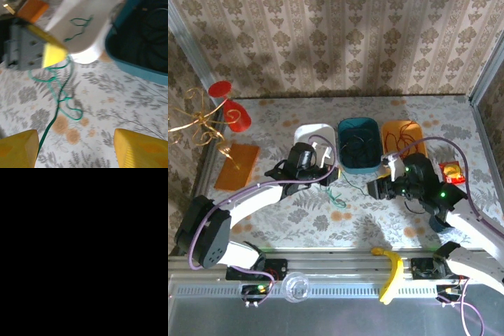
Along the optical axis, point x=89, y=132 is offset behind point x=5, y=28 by 120 millimeters.
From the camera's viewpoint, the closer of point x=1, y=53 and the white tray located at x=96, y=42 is point x=1, y=53.
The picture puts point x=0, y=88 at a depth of 427 millimeters.
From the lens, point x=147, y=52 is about 285 millimeters away.
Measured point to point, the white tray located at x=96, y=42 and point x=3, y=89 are 338 millimeters apart.
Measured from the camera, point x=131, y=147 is 69 millimeters away.
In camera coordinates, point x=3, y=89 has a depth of 421 millimeters.
